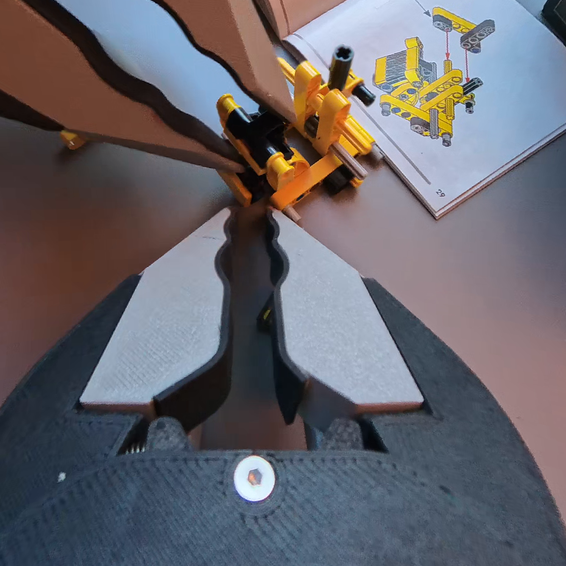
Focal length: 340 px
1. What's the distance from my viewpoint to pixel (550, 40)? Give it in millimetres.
164
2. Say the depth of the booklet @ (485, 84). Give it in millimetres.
161
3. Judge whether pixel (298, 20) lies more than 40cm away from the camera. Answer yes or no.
No
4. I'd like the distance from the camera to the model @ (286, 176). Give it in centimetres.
12.2
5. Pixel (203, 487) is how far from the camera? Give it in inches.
2.0
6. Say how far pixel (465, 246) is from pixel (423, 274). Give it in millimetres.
22
